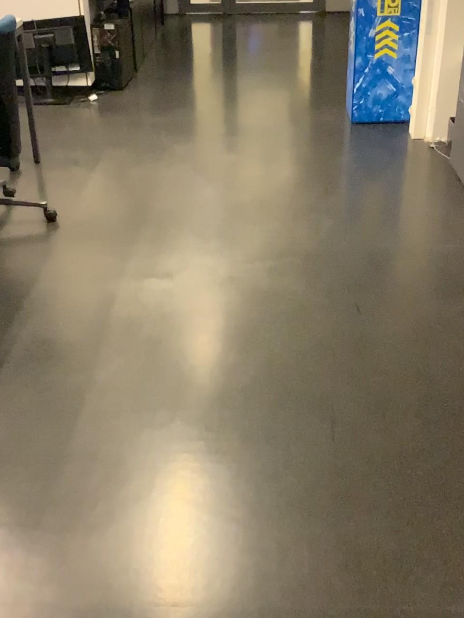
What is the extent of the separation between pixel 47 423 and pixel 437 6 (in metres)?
3.20

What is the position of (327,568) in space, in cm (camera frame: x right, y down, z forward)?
(22, 60, 192)

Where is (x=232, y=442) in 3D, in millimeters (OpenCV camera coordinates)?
(2, 375, 2348)

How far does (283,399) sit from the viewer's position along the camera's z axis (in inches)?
99.5

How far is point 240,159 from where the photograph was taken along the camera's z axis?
4461 mm

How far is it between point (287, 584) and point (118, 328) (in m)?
1.29

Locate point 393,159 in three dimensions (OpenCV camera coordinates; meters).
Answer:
(0.86, -0.79, 4.44)

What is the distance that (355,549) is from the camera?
6.48ft

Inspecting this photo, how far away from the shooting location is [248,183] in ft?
13.7

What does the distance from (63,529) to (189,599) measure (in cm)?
39

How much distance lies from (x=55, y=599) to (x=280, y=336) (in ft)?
4.18

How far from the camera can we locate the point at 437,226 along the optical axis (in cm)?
368

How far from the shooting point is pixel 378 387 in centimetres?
257

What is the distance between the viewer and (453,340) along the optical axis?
111 inches

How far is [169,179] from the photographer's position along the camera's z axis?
4222 mm

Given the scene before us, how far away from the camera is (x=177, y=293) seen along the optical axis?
3.15 meters

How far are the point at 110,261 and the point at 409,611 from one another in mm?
2008
